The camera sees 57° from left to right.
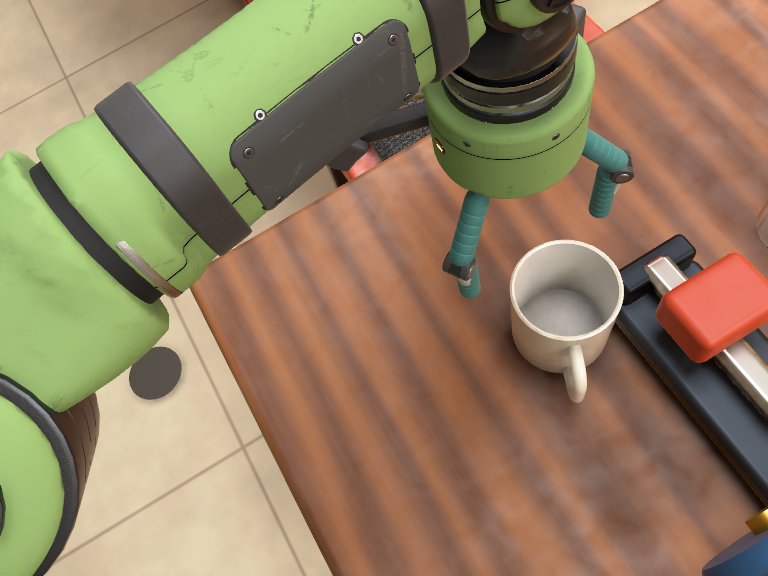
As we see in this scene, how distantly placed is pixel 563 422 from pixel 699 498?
0.402ft

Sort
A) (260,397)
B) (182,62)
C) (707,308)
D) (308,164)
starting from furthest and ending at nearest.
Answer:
(260,397)
(707,308)
(308,164)
(182,62)

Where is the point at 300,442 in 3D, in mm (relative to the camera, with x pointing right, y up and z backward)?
(-77, -143, -657)

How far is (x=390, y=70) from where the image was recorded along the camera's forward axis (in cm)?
24.6

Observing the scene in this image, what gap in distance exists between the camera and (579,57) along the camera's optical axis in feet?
1.112

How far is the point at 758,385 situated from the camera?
0.547 meters

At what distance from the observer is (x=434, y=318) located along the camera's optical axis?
686 millimetres

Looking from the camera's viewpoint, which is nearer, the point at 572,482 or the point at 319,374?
the point at 572,482

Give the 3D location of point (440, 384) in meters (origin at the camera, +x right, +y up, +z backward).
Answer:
(0.052, -0.090, -0.658)

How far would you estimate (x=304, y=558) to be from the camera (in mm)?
1327

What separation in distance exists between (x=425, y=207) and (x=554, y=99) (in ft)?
1.362

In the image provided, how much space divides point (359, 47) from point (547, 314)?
0.472 metres

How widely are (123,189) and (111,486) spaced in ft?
4.558

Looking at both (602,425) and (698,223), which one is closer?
(602,425)

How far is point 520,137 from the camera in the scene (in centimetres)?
32.7

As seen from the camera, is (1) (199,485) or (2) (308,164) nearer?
(2) (308,164)

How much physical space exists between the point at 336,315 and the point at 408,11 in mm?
487

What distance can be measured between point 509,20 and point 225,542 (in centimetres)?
129.6

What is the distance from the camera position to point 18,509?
0.215 meters

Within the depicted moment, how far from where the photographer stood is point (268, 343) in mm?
704

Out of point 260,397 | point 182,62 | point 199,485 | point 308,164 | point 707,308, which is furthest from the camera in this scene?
point 199,485

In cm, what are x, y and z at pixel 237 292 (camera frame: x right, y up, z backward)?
(-15.2, -0.5, -73.3)

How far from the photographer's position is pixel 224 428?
1.459 m
